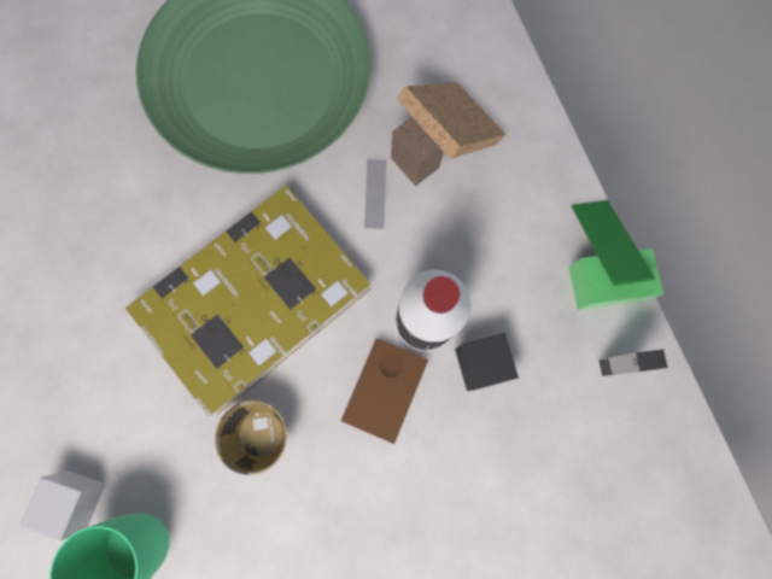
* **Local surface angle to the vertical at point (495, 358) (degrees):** 90°
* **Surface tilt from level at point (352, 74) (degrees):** 34°
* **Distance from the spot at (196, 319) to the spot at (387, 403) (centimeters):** 22.1 cm
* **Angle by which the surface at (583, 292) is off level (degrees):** 88°
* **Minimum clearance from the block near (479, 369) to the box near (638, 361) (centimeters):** 10.2 cm
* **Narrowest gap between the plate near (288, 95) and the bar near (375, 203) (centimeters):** 4.3 cm
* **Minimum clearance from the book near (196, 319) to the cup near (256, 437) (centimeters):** 1.4 cm
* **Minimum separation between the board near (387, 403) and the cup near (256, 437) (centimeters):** 5.7 cm
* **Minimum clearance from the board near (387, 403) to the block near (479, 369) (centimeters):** 3.1 cm
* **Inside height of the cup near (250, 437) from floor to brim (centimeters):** 4.9 cm
